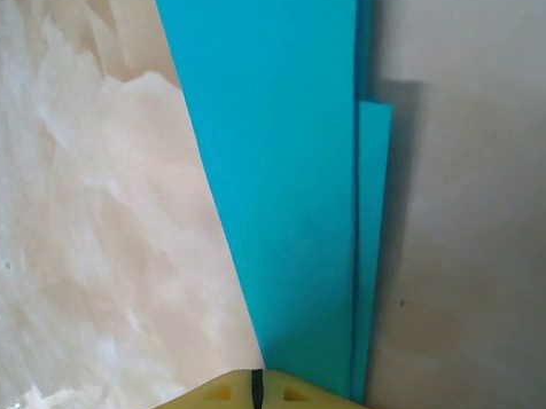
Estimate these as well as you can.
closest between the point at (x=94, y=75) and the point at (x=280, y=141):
The point at (x=280, y=141).
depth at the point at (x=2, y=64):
13.9cm.
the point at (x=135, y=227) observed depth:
11.2cm.
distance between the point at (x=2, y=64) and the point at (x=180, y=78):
9.1cm.
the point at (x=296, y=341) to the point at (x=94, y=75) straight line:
7.9cm.
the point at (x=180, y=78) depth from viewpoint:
8.2cm.
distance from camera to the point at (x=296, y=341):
8.0cm.
